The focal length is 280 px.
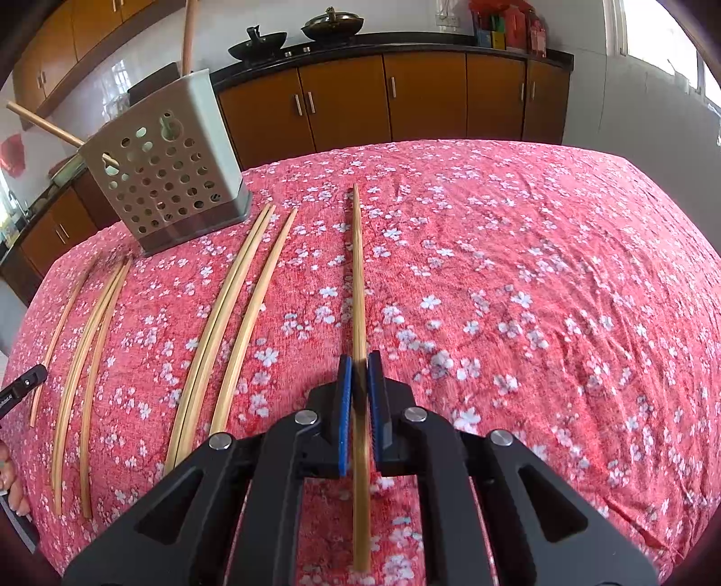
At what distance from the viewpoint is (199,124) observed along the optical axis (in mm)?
156

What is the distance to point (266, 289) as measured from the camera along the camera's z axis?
0.173 m

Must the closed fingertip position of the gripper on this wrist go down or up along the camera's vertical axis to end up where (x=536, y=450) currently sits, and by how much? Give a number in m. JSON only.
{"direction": "down", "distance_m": 0.033}

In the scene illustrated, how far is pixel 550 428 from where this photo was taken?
9.5 centimetres

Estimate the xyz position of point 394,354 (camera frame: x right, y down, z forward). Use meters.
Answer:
(0.017, 0.030, 0.134)

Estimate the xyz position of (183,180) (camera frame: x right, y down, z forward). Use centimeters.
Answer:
(-15.1, -9.6, 18.8)

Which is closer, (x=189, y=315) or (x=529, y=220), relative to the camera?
(x=189, y=315)

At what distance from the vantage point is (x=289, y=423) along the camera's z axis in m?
0.075

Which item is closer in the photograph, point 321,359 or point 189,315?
point 321,359

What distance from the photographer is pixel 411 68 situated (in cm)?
94.8

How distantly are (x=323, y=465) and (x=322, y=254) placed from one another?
0.144 m

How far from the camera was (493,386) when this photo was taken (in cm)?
11.4

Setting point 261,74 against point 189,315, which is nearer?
point 189,315

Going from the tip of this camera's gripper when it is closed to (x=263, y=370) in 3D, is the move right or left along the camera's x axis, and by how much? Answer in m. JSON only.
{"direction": "left", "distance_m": 0.051}

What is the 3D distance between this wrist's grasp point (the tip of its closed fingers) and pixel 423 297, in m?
0.054

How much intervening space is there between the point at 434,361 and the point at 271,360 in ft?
0.274

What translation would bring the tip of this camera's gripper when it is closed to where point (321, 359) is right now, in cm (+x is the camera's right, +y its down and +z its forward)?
(-2.0, -0.3, 0.7)

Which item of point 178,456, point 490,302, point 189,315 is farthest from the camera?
point 189,315

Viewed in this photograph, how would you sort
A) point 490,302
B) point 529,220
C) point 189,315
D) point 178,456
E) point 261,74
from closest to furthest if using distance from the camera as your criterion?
point 178,456 → point 490,302 → point 189,315 → point 529,220 → point 261,74

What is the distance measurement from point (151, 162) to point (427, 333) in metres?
0.245

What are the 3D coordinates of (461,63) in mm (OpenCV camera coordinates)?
(486, -1097, 926)

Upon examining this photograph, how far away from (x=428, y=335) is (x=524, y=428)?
0.068 meters

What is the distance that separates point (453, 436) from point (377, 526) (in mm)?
59

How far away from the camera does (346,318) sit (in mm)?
151

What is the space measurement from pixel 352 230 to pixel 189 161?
149 mm

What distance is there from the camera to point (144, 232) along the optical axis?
211 mm

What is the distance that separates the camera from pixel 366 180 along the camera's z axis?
25.0 cm
